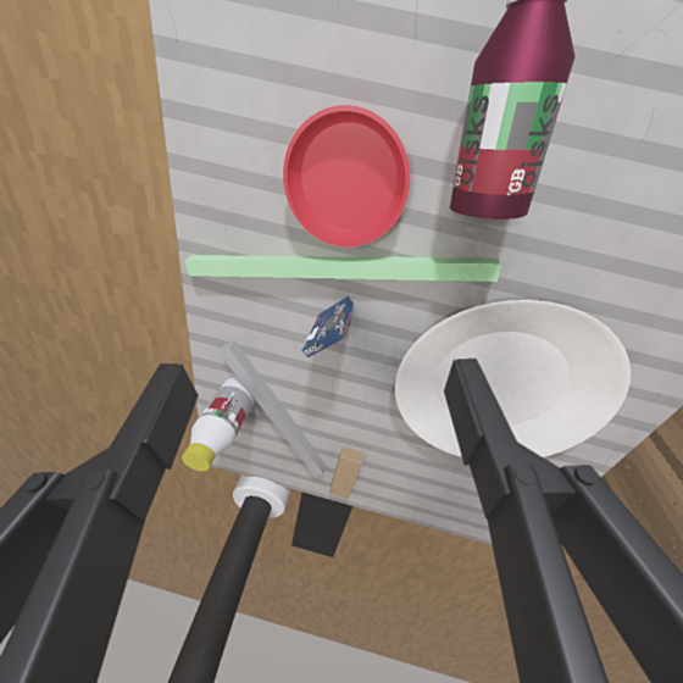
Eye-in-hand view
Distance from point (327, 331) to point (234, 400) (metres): 0.175
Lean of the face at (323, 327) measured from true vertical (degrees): 0
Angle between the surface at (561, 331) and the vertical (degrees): 68
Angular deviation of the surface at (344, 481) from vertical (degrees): 90
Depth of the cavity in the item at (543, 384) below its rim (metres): 0.017
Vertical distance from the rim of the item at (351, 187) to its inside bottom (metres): 0.016
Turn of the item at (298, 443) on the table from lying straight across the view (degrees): 64
